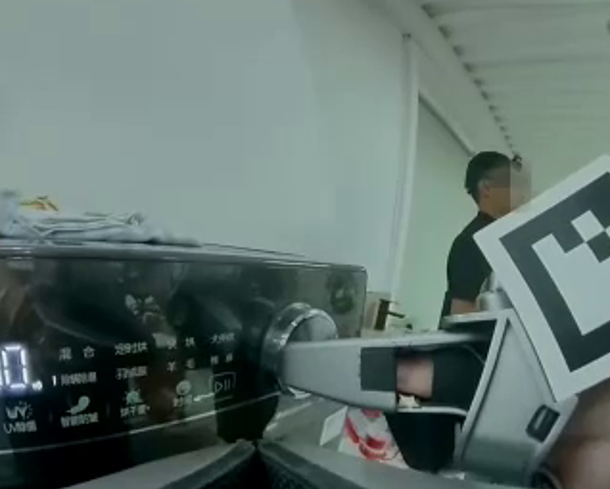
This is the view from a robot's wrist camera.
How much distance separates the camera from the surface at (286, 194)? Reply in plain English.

The depth of the surface at (286, 194) is 115.0cm.

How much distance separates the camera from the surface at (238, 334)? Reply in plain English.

The depth of the surface at (238, 334) is 16.2cm.

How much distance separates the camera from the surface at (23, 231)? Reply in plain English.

The depth of the surface at (23, 231) is 15.8cm.

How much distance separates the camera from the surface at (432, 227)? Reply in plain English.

The depth of the surface at (432, 227) is 241.4cm.

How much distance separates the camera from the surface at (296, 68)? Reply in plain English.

The depth of the surface at (296, 68) is 114.9cm.

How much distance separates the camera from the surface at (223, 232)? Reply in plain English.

The depth of the surface at (223, 232) is 96.2cm.

